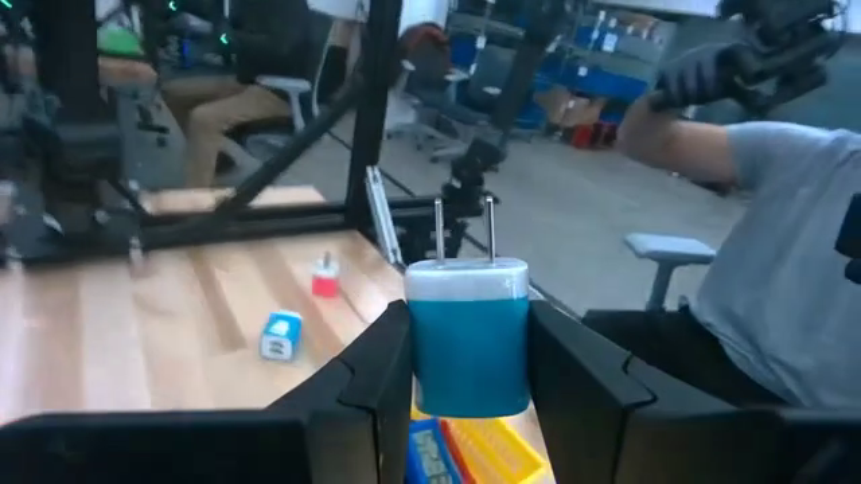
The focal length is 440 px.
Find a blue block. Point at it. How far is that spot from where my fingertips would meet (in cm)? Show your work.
Where the fingertips would meet: pixel (473, 323), depth: about 11.0 cm
Blue block: pixel (468, 335), depth: about 10.1 cm
Ahead = object depth - fingertip depth = 10.1 - 11.0 = -0.9 cm
Right of the fingertips: about -0.2 cm
Down from the fingertips: about 0.1 cm
Straight-line distance = sqrt(ahead^2 + right^2 + down^2) = sqrt((-0.9)^2 + (-0.2)^2 + 0.1^2) = 0.9 cm
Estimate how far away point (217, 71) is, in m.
2.166
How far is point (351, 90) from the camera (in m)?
0.617
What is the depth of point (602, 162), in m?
5.229
